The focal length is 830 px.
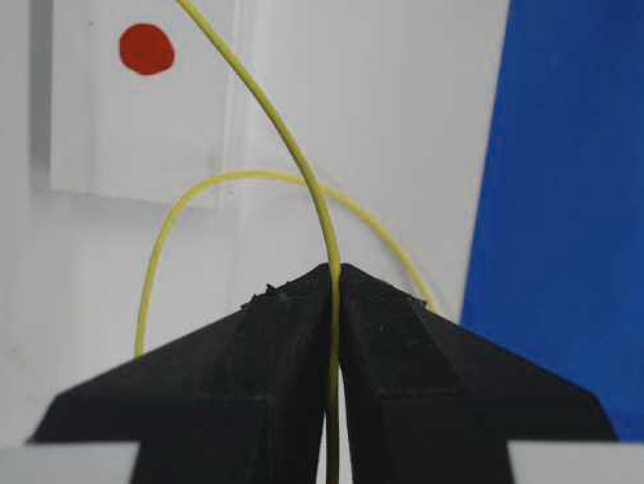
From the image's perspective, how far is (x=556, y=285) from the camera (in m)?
0.309

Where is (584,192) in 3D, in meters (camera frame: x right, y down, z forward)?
(0.095, -0.018, 0.300)

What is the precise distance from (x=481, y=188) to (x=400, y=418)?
0.234 meters

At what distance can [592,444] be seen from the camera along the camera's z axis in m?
0.069

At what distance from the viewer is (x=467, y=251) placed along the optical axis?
0.998 feet

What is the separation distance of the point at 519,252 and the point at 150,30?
0.151 meters

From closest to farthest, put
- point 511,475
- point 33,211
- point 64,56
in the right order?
point 511,475 → point 64,56 → point 33,211

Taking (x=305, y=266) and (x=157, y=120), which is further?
(x=305, y=266)

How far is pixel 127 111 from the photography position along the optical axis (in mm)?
266

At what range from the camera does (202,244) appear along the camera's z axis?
0.299 meters

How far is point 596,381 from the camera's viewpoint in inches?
12.54

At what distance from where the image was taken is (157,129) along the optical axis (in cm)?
26.8

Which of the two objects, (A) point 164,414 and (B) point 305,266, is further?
(B) point 305,266

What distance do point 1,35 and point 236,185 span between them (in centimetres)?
9.3

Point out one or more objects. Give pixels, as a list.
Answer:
- floppy yellow solder (262,118)

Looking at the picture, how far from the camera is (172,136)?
0.882 feet

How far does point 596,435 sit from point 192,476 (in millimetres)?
34

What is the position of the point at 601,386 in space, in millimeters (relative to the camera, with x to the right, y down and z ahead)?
(108, 56, 319)
